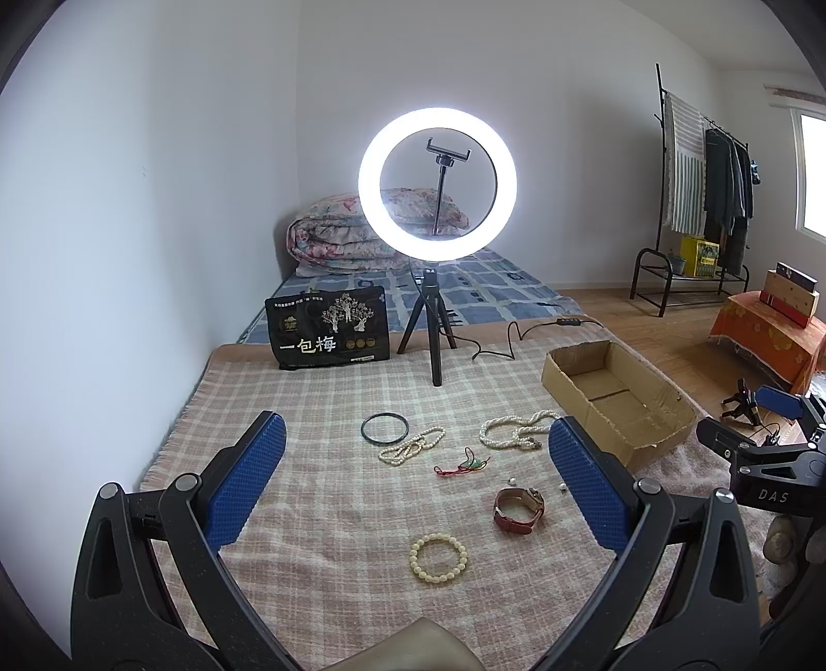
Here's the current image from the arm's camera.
If you set aside whichever of the tripod at pixel (428,299) and the red watch at pixel (531,499) is farther from the camera, is the tripod at pixel (428,299) what remains?
[A] yes [B] no

[B]

To centre the cardboard box at pixel (635,413) in the next shot, should the wrist yaw left or right?
[A] right [B] left

[A]

